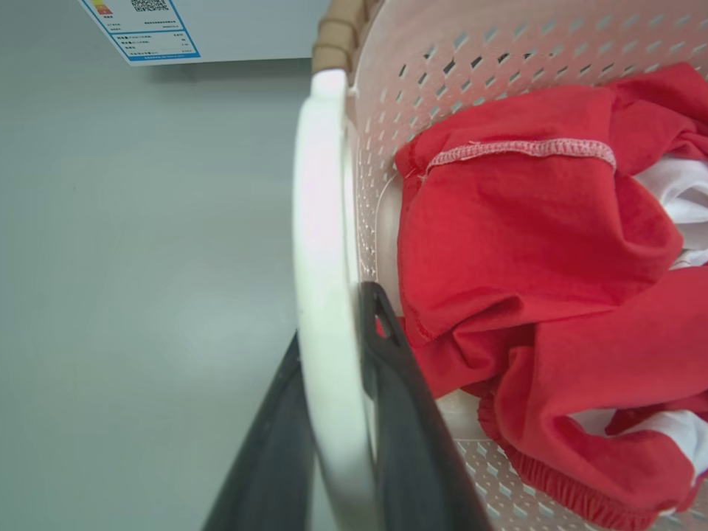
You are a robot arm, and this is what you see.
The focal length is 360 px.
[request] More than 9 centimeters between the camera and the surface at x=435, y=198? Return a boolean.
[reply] True
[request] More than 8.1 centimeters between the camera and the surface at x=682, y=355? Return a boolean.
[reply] True
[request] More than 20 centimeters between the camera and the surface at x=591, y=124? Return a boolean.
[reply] False
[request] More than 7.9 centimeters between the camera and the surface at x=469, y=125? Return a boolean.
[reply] True
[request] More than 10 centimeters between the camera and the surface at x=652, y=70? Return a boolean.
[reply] True
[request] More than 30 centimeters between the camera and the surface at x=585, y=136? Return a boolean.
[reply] False
